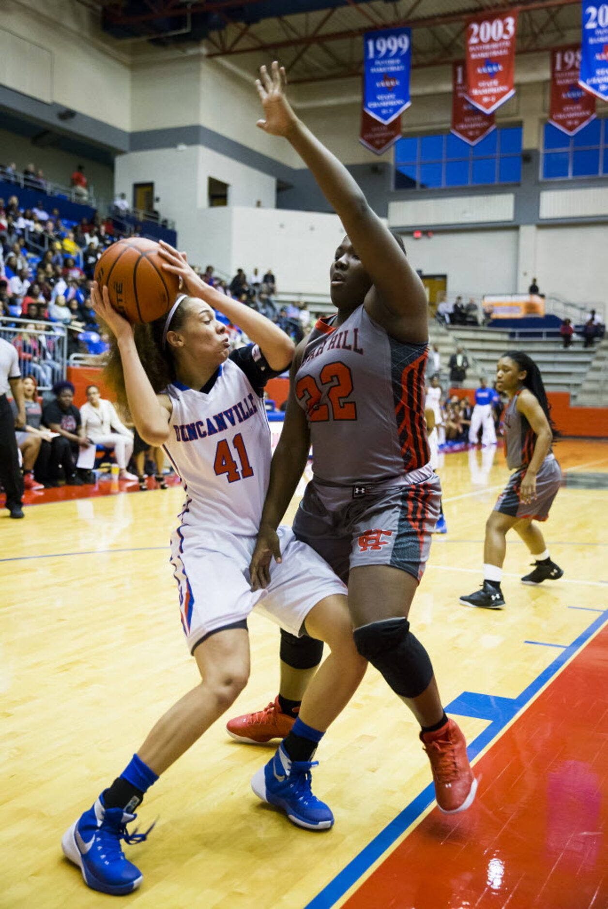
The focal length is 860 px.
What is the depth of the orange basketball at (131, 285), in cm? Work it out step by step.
Edge pixels: (114, 243), (160, 318)
True size ≈ 25.3 cm
Size in the image = √((160 − 114)² + (318 − 243)²) = 88 px
Distance = focal length × true size ÷ size in the image = 860 × 25.3 ÷ 88 = 247.2 cm
